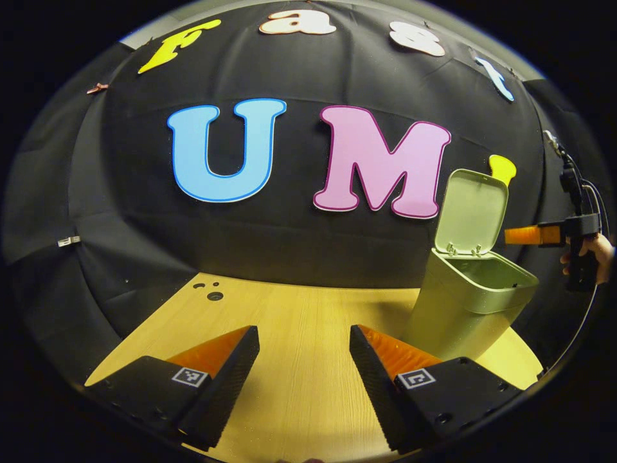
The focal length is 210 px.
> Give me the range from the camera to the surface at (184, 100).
I'd estimate 376 millimetres.
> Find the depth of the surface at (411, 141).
Roughly 428 millimetres from the viewpoint.
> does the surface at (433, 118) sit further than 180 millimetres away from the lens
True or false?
true
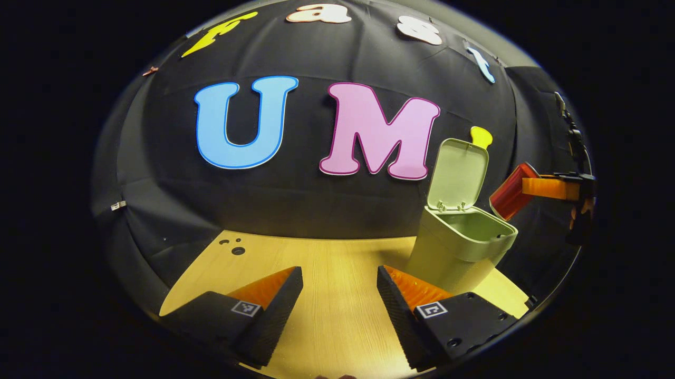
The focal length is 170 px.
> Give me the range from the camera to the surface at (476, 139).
I'd estimate 451 millimetres.
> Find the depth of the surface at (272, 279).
Roughly 117 millimetres from the viewpoint.
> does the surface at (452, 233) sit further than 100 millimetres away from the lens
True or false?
true
